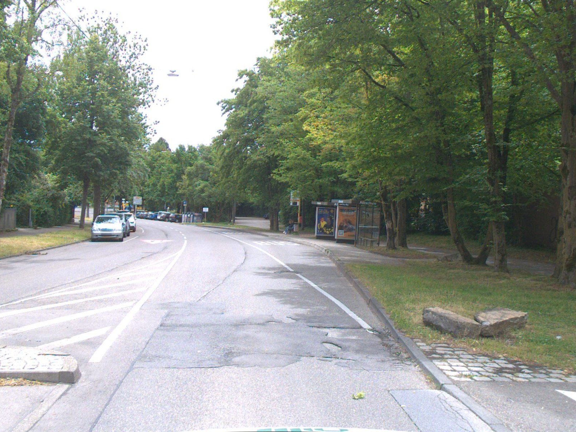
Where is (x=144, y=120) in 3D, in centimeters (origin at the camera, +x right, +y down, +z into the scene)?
(-1136, -723, 4569)

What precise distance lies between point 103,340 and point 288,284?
678 centimetres

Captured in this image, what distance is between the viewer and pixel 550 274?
1718 cm

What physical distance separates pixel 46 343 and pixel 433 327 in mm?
4787

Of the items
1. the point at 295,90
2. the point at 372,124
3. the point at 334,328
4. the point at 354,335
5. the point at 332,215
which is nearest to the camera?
the point at 354,335

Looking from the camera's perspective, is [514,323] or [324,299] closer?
[514,323]

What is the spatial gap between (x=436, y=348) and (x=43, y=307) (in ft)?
20.4

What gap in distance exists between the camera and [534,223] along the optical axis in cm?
3228

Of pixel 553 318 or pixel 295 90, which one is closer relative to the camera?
pixel 553 318

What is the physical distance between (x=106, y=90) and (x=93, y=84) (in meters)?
2.26

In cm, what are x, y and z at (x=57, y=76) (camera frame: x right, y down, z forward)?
(-921, -532, 2295)

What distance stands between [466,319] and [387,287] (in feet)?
15.5

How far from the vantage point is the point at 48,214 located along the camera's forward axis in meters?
45.6

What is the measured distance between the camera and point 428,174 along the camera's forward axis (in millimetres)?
18403

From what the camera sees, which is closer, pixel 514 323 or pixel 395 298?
pixel 514 323

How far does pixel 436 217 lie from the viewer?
4047cm

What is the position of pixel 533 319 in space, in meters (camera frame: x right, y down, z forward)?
(3.45, 1.39, 8.28)

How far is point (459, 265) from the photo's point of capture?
19.5 metres

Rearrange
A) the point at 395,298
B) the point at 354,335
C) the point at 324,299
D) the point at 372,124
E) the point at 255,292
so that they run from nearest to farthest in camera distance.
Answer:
the point at 354,335, the point at 395,298, the point at 324,299, the point at 255,292, the point at 372,124

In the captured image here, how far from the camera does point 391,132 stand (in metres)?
18.8

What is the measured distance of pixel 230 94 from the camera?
59236mm

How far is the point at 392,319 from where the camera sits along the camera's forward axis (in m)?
8.34

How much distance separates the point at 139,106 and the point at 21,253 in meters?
26.3
